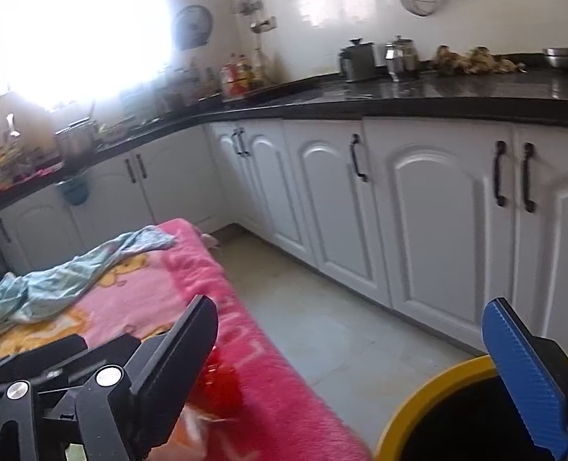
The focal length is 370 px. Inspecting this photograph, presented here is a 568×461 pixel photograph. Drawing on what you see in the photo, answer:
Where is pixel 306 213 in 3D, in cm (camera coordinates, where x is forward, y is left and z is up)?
(130.0, -7.9, 6.2)

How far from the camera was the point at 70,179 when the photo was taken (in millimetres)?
1541

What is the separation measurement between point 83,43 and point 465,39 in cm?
215.9

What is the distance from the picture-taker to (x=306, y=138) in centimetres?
108.9

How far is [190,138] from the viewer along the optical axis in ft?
6.077

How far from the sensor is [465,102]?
1.814 ft

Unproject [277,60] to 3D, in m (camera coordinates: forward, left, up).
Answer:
(2.039, 0.066, 1.019)

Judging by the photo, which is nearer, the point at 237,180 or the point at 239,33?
the point at 237,180

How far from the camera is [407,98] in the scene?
66.5 centimetres

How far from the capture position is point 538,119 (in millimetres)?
446

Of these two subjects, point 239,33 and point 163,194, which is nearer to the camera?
point 163,194

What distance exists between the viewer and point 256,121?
1336 millimetres

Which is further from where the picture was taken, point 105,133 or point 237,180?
point 105,133

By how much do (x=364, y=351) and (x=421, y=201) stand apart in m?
0.549

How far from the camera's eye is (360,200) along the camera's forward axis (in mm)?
987

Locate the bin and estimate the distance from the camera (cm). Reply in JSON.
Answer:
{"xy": [399, 419], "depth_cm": 32.1}

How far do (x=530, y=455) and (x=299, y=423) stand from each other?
33.3 centimetres

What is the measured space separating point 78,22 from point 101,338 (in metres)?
2.215
